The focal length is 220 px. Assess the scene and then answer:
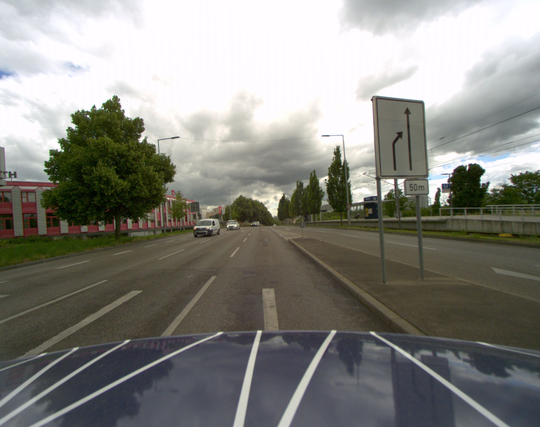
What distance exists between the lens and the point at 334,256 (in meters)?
7.99

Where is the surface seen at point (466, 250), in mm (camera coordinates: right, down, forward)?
(7998, 1529, 9306)

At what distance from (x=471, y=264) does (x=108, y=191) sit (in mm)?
18693

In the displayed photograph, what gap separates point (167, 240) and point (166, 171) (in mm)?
6445

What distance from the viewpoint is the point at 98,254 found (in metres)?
12.3

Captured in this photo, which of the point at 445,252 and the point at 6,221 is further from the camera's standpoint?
the point at 6,221

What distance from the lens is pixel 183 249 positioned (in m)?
12.6

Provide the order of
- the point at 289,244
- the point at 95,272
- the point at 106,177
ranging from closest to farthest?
the point at 95,272, the point at 289,244, the point at 106,177

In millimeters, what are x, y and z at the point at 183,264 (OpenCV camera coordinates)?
(-3297, 1958, 8157)

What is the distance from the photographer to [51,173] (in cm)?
1676

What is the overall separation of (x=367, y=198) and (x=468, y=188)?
24.1 meters

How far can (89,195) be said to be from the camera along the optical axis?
15.6m

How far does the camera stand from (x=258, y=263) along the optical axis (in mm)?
7833

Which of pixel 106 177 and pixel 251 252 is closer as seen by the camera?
pixel 251 252

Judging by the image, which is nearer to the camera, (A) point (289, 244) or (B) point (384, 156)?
(B) point (384, 156)

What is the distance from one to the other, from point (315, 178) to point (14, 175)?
42.9m

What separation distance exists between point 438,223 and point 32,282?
2736 cm

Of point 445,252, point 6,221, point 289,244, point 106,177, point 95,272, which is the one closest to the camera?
point 95,272

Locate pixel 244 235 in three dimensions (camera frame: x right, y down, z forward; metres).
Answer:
(-2.54, 2.23, 21.52)

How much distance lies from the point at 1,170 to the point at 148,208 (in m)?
11.3

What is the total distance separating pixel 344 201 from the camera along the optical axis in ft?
94.2

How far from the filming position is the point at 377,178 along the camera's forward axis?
4.27 m

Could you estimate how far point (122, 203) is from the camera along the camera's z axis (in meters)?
17.9
